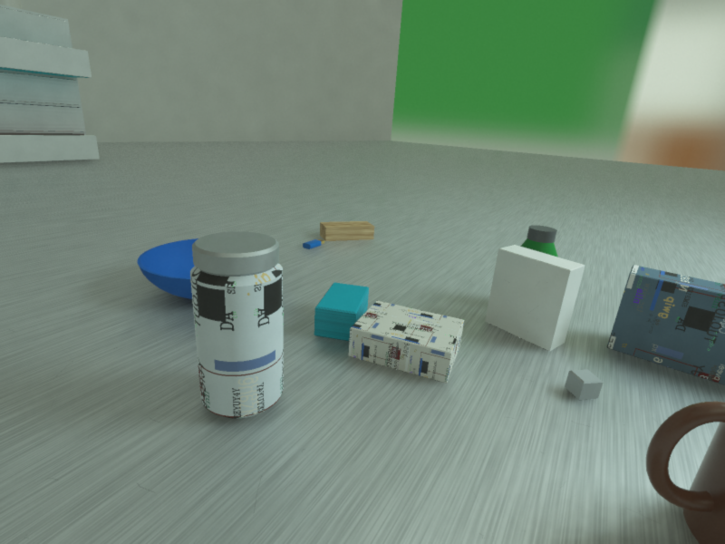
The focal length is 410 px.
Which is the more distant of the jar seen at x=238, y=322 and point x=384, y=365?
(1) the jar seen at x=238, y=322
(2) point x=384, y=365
(2) point x=384, y=365
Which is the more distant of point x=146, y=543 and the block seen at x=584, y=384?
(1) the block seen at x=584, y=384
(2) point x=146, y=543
(1) the block seen at x=584, y=384
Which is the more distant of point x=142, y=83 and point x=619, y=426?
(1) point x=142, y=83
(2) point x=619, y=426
(1) point x=142, y=83
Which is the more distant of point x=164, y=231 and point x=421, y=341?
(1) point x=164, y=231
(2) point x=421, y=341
(1) point x=164, y=231
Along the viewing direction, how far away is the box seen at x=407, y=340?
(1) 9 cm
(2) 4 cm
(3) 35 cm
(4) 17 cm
(3) 35 cm
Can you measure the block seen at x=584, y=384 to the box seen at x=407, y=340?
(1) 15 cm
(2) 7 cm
(1) 15 cm
